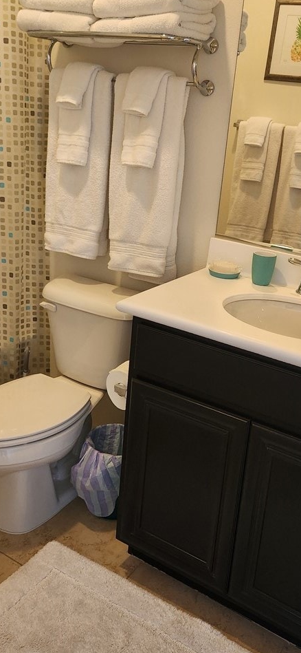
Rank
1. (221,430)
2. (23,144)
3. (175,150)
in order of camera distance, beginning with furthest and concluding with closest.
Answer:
(23,144) → (175,150) → (221,430)

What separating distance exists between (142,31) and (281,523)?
4.35ft

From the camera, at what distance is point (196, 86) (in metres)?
1.66

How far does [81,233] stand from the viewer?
1922 mm

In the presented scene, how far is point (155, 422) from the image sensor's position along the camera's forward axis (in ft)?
4.97

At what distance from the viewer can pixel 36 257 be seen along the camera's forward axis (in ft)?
7.30

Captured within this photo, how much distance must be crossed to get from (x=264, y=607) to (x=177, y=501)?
33 cm

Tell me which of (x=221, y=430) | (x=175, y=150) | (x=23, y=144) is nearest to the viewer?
(x=221, y=430)

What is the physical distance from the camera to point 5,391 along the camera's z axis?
6.20 ft

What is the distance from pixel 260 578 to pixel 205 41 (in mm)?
1462

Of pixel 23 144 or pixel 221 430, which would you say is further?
pixel 23 144

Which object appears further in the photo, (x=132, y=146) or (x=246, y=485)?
(x=132, y=146)

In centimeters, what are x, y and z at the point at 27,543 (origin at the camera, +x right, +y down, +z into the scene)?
(-38, 67, 182)

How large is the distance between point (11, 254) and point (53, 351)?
403 millimetres

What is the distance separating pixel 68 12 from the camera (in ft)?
5.44

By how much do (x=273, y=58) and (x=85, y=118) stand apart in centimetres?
61

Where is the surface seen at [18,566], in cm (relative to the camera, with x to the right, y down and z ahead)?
(-38, 70, 172)

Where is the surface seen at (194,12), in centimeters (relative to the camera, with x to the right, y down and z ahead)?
(12, -86, 152)

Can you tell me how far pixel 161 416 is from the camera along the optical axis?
4.91 ft

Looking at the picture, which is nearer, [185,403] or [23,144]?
[185,403]

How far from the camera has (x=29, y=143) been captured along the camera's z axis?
2090 mm

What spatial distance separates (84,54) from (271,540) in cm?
161

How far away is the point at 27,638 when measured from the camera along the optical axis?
4.89ft
